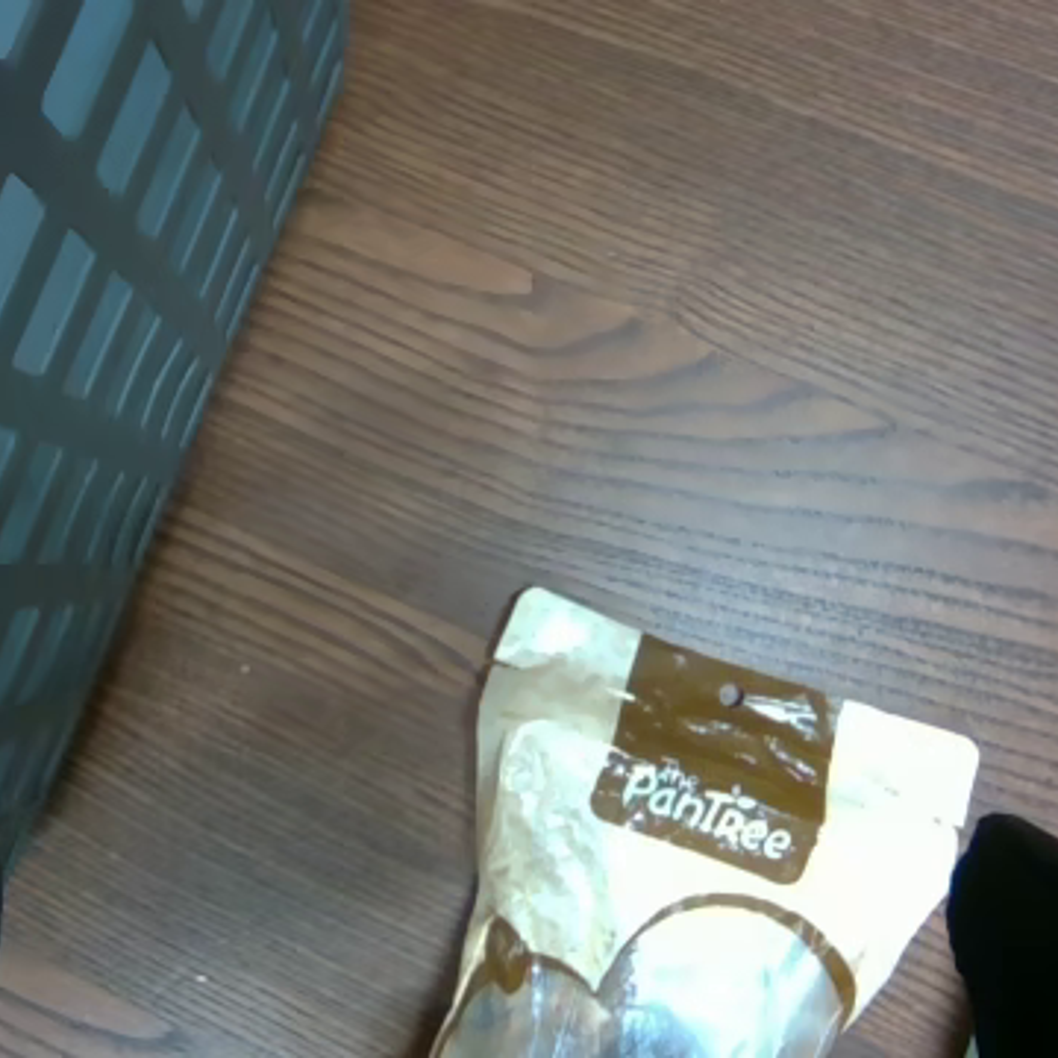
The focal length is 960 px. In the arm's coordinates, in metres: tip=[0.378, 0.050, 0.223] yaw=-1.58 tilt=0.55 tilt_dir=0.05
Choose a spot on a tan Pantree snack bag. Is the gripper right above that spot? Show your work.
Tan Pantree snack bag: pixel (718, 824)
Going straight down, the gripper lands at: (462, 697)
Offset right in the image ~ 0.080 m
Offset up in the image ~ -0.037 m
Image right, in the arm's axes = (cos(yaw), sin(yaw)) = (cos(-1.58), sin(-1.58)) = (-0.009, -1.000)
Image up, in the arm's axes = (-sin(yaw), cos(yaw)) = (1.000, -0.009)
Move = offset right * image right + offset up * image up = 0.080 * (-0.009, -1.000) + (-0.037) * (1.000, -0.009) = (-0.038, -0.080) m
New position = tip + move = (0.378, 0.050) + (-0.038, -0.080) = (0.340, -0.030) m
Distance to move = sqrt((-0.038)**2 + (-0.080)**2) = 0.089 m
Lined up (within 0.02 m)? 0.089 >= 0.02, so no
